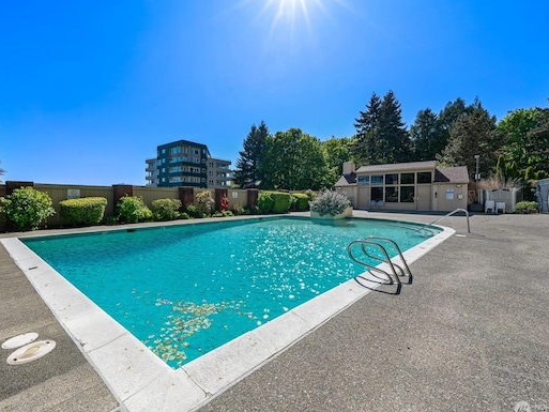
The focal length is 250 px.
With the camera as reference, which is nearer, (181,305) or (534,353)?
(534,353)

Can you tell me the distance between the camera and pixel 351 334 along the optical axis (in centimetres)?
284

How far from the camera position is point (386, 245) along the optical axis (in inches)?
372

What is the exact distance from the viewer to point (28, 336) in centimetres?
235

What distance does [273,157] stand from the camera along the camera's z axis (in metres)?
36.1

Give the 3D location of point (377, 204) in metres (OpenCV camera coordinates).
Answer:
(9.50, -0.13, 25.15)

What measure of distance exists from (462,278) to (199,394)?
16.3 ft

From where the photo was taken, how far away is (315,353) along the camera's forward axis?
2.47 metres

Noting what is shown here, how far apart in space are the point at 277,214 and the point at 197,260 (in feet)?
45.7

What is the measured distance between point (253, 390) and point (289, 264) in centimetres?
492

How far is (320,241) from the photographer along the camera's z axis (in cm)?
1014

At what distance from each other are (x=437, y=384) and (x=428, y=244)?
6.42 metres

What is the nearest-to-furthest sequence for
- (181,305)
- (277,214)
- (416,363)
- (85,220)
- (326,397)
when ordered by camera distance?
1. (326,397)
2. (416,363)
3. (181,305)
4. (85,220)
5. (277,214)

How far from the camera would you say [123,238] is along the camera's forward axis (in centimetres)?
960

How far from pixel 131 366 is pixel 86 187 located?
41.9 ft

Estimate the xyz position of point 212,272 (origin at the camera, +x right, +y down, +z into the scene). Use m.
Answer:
(-1.51, 1.57, 5.94)

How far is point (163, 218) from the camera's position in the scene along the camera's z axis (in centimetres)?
1375

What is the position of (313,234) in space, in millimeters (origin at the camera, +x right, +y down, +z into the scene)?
(1645, 1297, 11771)

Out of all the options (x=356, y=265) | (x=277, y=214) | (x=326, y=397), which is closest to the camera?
(x=326, y=397)

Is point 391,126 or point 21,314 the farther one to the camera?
point 391,126

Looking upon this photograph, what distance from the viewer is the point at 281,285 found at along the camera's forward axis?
17.6 feet

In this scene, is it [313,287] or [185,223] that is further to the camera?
[185,223]

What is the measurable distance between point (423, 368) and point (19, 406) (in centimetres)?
304
